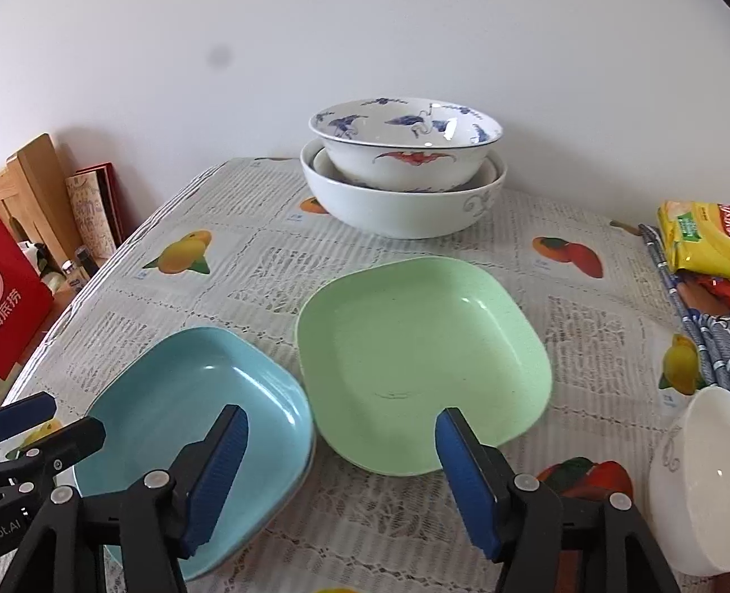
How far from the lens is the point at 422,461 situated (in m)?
0.177

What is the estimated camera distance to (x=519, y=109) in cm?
34.5

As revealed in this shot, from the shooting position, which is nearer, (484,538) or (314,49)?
(484,538)

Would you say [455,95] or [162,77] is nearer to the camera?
[455,95]

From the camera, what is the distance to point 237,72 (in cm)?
39.2

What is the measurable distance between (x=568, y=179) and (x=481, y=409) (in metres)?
0.345

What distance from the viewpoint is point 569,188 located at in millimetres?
383

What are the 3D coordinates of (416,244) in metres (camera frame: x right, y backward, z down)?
(0.047, -0.314, -0.048)

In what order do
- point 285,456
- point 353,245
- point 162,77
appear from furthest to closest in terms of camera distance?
point 162,77 → point 353,245 → point 285,456

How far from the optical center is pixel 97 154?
20.58 inches

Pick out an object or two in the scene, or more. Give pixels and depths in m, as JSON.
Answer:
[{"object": "stacked bowls", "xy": [403, 182], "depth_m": 0.268}, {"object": "green plate", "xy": [422, 363], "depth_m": 0.224}]

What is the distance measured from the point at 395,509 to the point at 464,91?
42.0 centimetres

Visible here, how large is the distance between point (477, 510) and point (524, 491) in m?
0.013

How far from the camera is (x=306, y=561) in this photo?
0.453 feet

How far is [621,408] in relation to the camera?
0.626 ft

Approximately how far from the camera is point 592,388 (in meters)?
0.204

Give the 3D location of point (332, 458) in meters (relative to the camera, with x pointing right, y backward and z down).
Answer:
(-0.018, -0.180, 0.092)

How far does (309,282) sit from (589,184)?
0.378m
